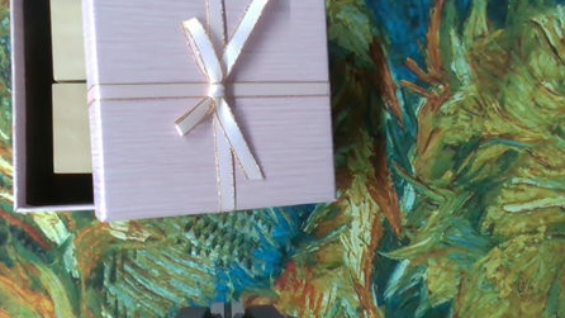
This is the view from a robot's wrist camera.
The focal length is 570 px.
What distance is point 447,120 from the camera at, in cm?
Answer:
~43.6 centimetres
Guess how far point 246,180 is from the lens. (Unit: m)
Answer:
~0.350 metres
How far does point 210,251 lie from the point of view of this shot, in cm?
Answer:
~42.0 centimetres
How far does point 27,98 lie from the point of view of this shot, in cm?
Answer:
~35.6 centimetres
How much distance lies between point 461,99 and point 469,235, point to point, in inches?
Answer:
~3.9 inches
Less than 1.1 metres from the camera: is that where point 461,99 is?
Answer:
yes
